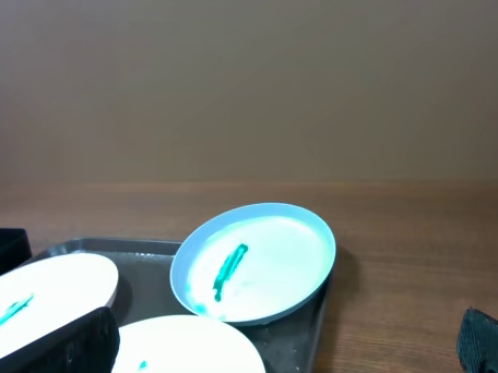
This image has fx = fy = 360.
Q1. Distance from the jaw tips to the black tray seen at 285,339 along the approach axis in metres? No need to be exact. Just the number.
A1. 0.17

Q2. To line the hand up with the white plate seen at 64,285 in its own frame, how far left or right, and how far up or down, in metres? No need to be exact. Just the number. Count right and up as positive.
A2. [-0.27, -0.20]

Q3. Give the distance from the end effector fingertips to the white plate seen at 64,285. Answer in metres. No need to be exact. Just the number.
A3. 0.43

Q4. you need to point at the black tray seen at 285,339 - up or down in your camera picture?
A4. down

